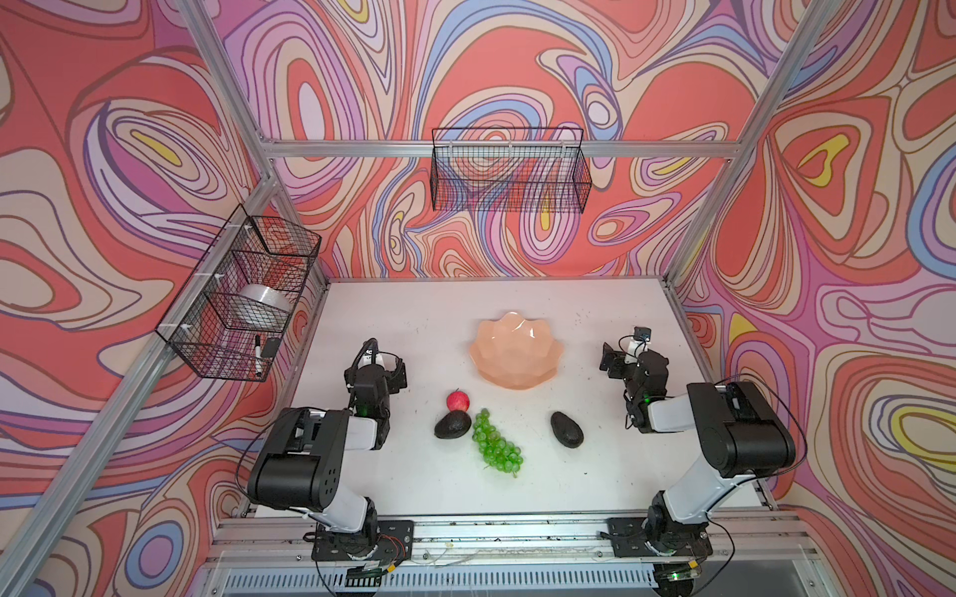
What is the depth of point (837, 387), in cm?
68.8
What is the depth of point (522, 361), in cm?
103.7
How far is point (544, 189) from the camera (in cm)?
104.5
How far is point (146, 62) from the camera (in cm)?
61.6
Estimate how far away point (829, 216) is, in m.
0.704
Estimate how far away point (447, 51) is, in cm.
78.9
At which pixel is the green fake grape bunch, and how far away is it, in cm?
(504, 455), 82.2 cm
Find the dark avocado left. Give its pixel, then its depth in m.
(453, 424), 0.854 m
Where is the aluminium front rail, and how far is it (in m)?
(731, 543), 0.669 m
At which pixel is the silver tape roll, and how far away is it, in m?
(279, 300), 0.753 m
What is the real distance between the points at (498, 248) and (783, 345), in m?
0.778
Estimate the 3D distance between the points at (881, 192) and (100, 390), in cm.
128.7
